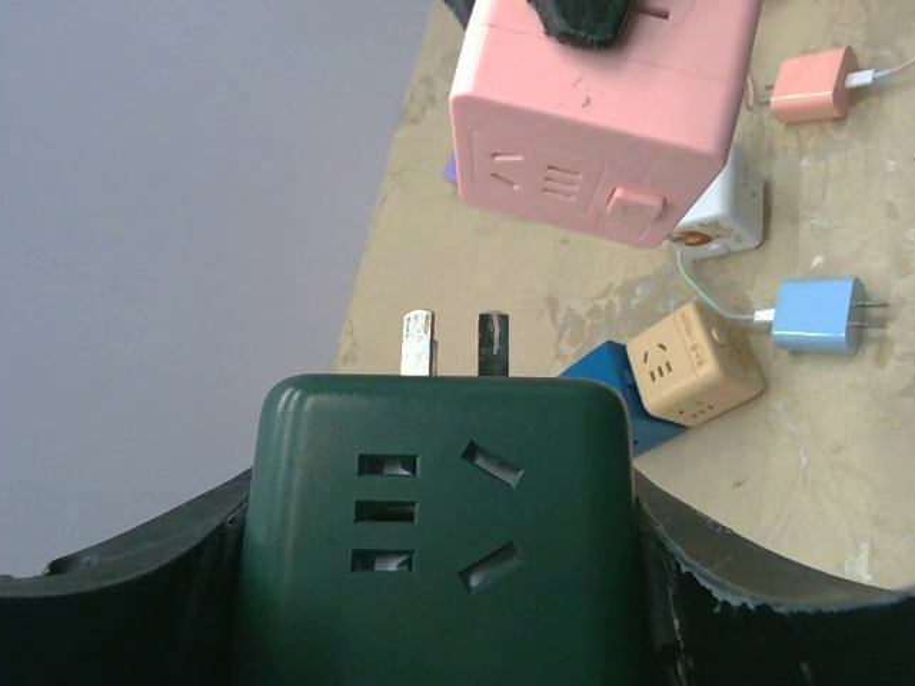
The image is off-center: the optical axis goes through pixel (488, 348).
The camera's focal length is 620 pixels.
pos of the gold cube socket relative to cam, x right, y down, z forward, in inches
Answer:
(4.8, 0.2, 14.6)
